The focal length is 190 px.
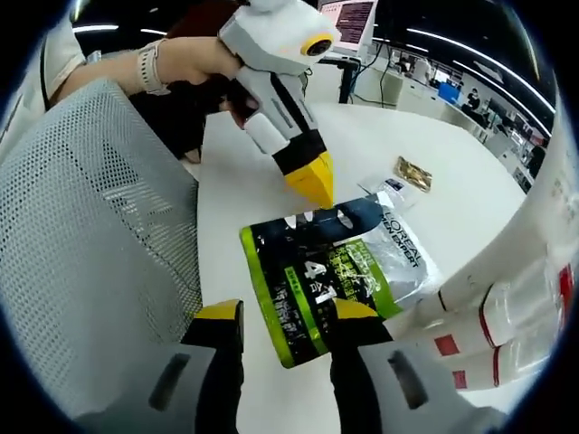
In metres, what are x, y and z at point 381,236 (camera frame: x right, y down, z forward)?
(0.087, 0.017, 0.160)

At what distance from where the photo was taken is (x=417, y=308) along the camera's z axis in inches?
4.56

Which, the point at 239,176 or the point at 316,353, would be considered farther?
the point at 239,176

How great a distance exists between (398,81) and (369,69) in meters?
0.531

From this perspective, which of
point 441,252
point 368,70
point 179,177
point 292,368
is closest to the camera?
point 292,368

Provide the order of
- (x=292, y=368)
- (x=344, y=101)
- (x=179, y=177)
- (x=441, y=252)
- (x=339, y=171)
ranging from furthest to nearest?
(x=344, y=101)
(x=339, y=171)
(x=179, y=177)
(x=441, y=252)
(x=292, y=368)

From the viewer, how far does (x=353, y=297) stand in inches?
4.94

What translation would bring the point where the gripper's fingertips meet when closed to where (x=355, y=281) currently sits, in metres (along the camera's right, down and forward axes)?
(0.041, -0.007, 0.006)

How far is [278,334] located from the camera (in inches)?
4.38

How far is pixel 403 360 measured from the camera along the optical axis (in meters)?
0.041

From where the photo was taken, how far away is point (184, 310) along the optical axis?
0.130 metres

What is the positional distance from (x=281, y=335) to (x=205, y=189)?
0.164 meters

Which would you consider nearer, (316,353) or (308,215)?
(316,353)

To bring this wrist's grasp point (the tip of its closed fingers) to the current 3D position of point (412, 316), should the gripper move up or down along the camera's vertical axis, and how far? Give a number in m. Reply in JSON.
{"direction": "down", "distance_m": 0.023}

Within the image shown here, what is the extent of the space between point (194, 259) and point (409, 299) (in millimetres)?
192

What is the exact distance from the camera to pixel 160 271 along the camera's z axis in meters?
0.130

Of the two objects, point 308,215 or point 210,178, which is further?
point 210,178

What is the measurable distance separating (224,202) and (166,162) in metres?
0.084

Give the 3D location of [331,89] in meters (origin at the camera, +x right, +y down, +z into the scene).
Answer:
(0.479, -1.376, 1.668)

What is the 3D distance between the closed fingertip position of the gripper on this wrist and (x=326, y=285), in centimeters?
1.9

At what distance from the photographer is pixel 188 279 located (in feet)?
0.478

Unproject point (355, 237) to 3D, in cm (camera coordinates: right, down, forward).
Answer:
(6.0, 1.7, 15.9)

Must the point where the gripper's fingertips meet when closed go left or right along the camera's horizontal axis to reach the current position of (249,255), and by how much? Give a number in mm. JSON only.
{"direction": "left", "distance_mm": 41}

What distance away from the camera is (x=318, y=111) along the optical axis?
358 mm

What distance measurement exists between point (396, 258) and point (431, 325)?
70 mm

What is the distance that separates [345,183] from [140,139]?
0.744ft

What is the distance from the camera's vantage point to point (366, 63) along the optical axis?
2292mm
